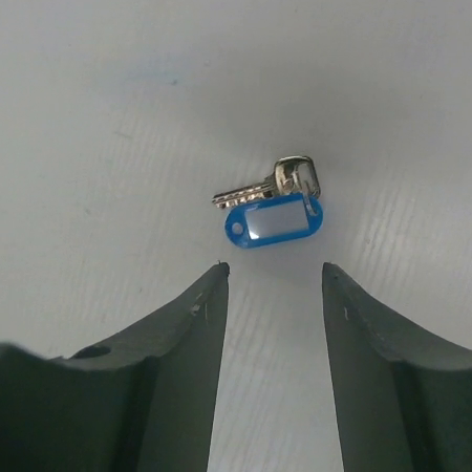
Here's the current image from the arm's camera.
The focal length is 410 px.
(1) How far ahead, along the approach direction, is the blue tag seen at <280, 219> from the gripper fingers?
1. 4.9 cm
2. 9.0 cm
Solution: 1
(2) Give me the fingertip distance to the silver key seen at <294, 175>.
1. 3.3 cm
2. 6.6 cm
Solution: 2
